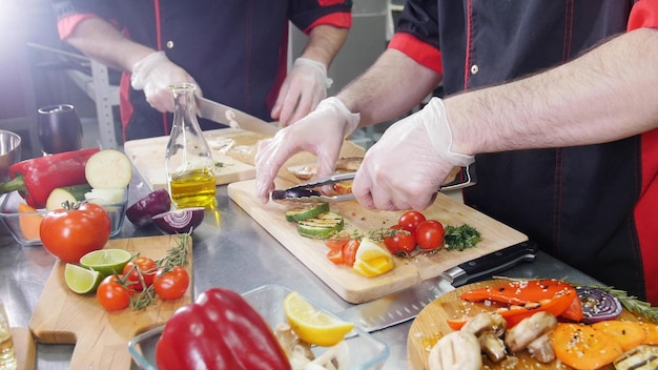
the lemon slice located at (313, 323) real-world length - 6.6 centimeters
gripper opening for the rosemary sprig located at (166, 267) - 3.3 centimeters
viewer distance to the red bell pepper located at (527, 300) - 104.6 centimeters
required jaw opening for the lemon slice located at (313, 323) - 3.2 centimeters
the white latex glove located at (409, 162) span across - 9.4 centimeters
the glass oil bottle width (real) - 6.5 centimeters
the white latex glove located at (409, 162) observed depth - 118.7 centimeters
